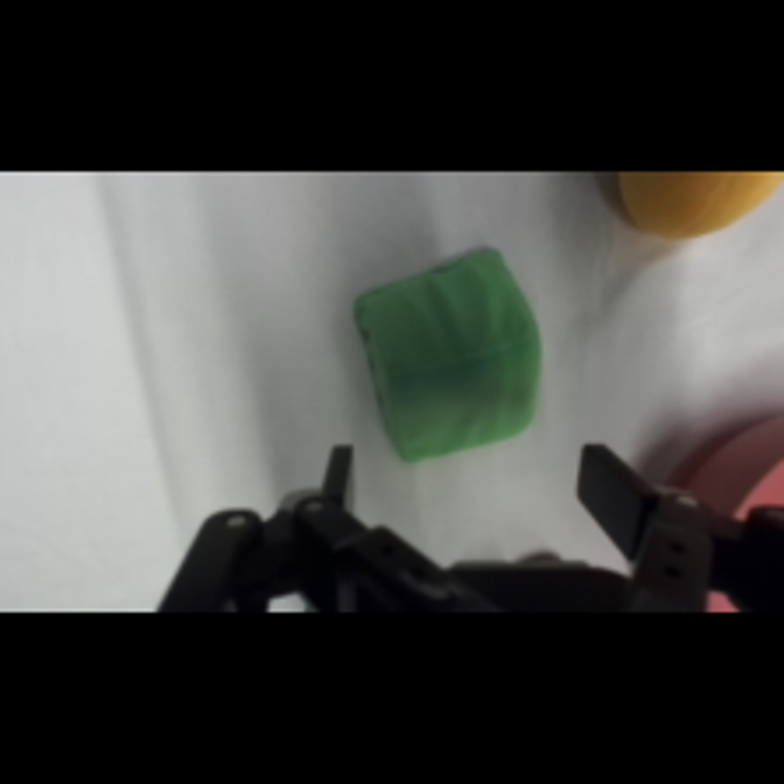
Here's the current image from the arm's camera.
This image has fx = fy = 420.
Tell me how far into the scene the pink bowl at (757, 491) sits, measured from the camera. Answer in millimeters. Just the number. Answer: 187
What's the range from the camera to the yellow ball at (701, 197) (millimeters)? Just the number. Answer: 179
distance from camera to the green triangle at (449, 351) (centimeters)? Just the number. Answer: 19.7
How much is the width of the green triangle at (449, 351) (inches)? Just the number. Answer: 3.1
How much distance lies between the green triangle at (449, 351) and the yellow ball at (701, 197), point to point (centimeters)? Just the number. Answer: 12.3
